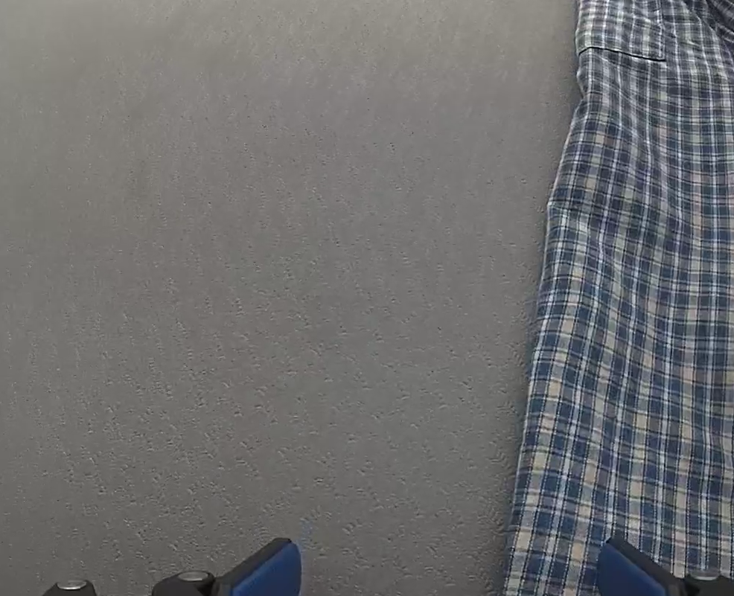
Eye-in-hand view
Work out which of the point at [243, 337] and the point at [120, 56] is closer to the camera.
the point at [243, 337]
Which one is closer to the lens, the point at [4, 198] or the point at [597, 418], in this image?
the point at [597, 418]
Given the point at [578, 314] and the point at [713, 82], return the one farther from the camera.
the point at [713, 82]
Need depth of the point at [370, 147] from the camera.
25.4 cm
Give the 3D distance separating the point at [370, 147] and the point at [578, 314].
12.2 cm
